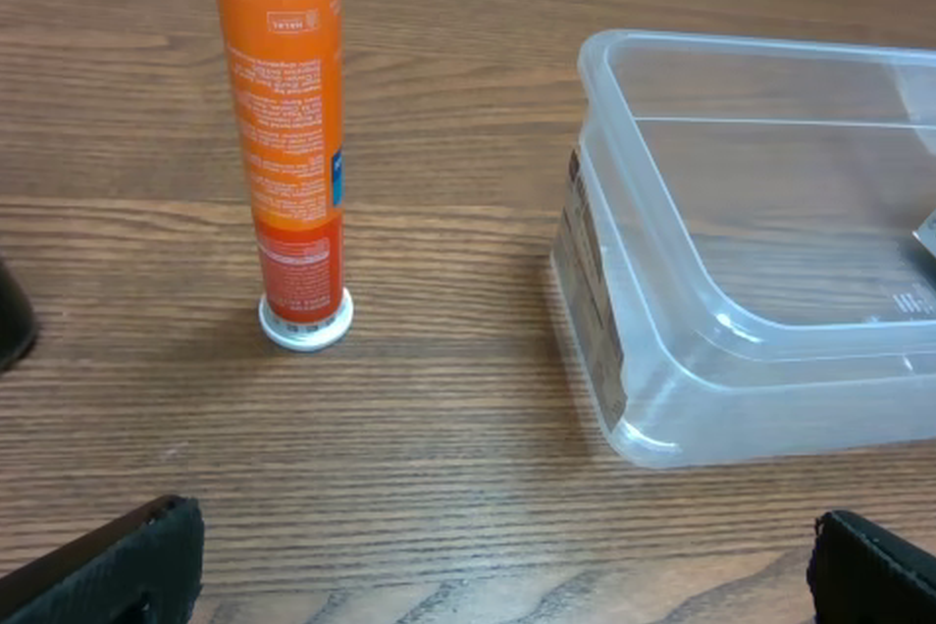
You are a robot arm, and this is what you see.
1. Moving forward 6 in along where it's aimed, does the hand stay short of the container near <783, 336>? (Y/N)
N
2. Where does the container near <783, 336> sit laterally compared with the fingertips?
Looks like 2.7 in right.
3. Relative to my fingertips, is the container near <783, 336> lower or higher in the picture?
In the picture, the container near <783, 336> appears higher than the fingertips.
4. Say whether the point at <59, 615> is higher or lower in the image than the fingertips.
In the image, the point at <59, 615> appears lower than the fingertips.
